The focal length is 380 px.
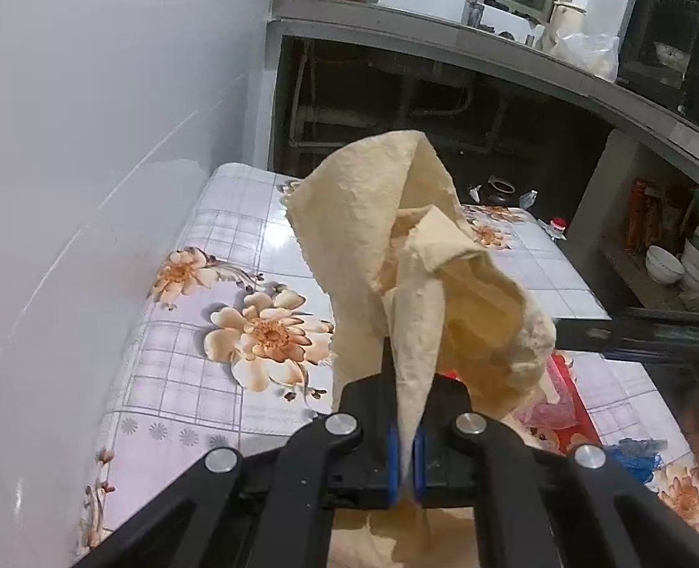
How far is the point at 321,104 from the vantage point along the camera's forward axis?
52.59 inches

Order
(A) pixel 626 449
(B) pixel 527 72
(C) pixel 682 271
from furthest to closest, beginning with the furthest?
1. (B) pixel 527 72
2. (C) pixel 682 271
3. (A) pixel 626 449

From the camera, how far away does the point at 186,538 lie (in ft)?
0.169

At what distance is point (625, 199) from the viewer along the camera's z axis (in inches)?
32.96

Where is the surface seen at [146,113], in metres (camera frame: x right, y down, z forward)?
(-0.200, -0.157, 0.301)

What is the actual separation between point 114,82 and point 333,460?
30.2 cm

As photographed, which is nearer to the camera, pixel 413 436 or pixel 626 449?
pixel 413 436

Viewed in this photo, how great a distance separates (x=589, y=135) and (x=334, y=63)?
97.9 centimetres

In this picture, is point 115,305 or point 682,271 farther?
point 682,271

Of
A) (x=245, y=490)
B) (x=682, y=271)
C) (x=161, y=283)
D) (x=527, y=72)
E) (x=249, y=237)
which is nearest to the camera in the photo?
(x=245, y=490)

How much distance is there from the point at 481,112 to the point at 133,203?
1.213 m

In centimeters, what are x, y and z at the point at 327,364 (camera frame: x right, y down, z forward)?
(-2.1, 7.3, 33.7)

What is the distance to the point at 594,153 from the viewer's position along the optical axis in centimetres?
108.5

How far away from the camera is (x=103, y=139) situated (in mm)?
234

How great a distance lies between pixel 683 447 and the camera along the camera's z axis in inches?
10.74

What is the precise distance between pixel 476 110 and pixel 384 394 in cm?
132.9

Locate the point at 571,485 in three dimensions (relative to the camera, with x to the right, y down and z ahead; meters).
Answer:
(0.043, 0.042, 0.059)

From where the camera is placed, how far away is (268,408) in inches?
11.42

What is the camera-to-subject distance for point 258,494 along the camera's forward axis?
0.225 feet

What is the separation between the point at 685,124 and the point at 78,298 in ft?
3.413

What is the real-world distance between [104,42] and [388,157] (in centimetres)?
24.0

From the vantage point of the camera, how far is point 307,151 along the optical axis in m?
1.430

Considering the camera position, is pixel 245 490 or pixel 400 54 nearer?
pixel 245 490
